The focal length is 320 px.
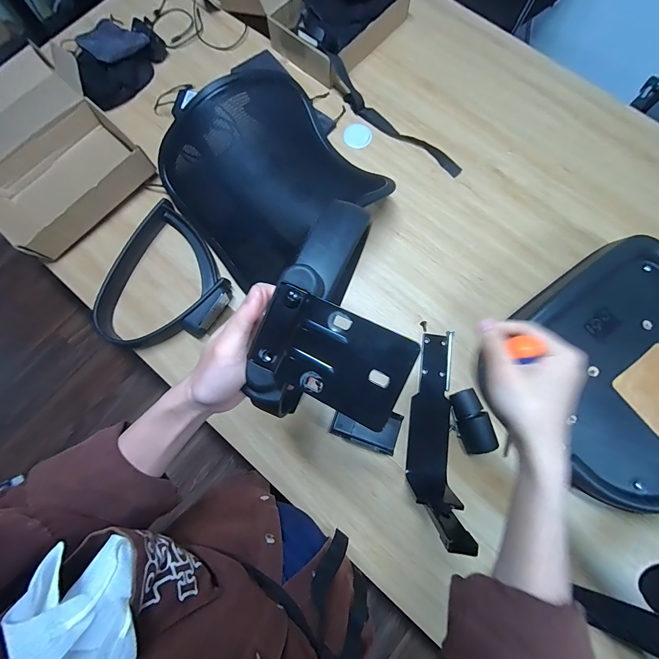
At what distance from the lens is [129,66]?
783 mm

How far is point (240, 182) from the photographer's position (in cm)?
69.4

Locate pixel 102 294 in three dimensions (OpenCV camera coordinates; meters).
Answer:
(-0.464, -0.072, 0.652)

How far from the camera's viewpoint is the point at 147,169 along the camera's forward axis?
72.1 centimetres

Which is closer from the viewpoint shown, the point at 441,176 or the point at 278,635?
the point at 278,635

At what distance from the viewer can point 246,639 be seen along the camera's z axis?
233 mm

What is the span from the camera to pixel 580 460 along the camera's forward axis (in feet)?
1.825

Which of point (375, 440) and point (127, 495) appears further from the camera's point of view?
point (375, 440)

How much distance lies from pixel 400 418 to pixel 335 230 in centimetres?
42.9

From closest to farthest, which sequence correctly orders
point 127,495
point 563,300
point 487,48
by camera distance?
1. point 127,495
2. point 563,300
3. point 487,48

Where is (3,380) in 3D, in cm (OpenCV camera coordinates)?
(-154.5, 24.1, 151.2)

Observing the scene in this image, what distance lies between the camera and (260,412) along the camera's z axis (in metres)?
0.620

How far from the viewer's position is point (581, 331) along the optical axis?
22.75 inches

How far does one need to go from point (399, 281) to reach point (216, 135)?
0.532m

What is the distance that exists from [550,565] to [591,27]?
7.295 feet

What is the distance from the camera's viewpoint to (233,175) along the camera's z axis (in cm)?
69.8

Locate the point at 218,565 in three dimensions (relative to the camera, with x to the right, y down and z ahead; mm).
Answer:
(-107, 227, 307)

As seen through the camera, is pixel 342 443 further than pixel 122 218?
No

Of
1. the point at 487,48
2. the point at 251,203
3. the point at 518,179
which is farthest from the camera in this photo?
the point at 487,48

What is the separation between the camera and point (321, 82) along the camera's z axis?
807 millimetres

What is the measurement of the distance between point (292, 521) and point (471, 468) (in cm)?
34.2

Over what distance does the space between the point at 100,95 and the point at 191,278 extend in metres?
0.519

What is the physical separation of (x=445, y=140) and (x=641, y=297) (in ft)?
1.722
